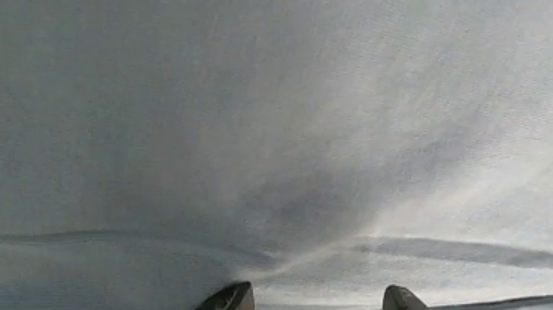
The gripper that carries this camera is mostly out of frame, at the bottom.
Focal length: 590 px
- end effector tip to the cloth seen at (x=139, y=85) distance (inches): 2.7
